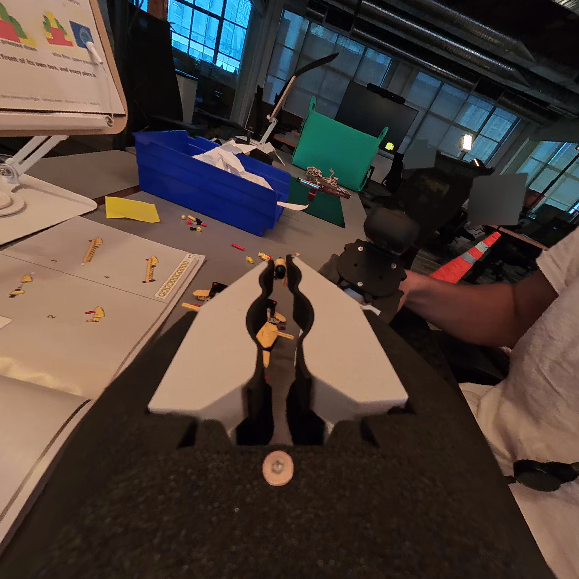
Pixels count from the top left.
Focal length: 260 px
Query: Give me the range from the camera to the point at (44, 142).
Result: 34.8 centimeters
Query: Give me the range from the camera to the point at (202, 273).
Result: 38.3 centimeters
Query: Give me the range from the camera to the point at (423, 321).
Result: 46.4 centimeters
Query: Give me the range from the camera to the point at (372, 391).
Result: 6.9 centimeters
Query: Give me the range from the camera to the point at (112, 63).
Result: 36.5 centimeters
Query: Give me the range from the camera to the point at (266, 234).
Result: 57.0 centimeters
